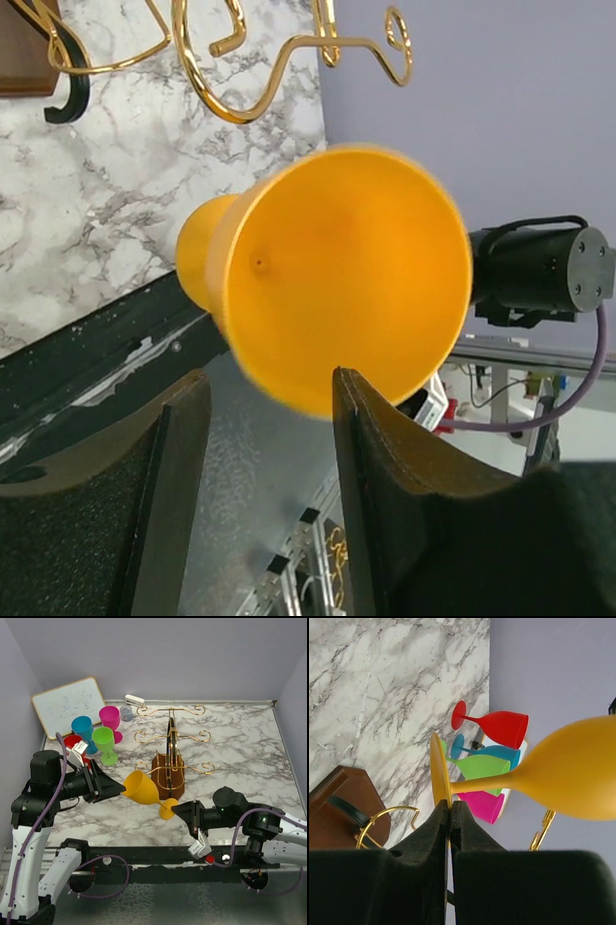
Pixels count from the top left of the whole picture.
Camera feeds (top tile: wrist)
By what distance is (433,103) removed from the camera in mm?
780

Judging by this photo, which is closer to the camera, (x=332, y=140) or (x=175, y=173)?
(x=175, y=173)

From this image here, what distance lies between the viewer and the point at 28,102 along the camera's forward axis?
38.4 cm

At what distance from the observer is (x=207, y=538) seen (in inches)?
25.01

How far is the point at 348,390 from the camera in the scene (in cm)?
12.0

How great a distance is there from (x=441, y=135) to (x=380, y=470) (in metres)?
0.80

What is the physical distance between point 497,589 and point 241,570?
76.9cm

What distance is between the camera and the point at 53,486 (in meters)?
0.06

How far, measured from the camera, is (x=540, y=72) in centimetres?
70.2

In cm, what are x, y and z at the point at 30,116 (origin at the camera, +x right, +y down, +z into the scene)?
(-21.7, -15.0, 38.6)

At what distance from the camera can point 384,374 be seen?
177mm

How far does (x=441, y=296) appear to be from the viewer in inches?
7.00

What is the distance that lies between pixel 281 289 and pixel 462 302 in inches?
3.54

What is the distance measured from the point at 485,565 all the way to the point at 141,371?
0.51 meters

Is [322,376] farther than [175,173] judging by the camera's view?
No

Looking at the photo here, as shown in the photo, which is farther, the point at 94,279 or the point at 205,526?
the point at 205,526

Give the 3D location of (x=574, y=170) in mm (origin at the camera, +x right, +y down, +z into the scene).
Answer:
(383, -196, 731)
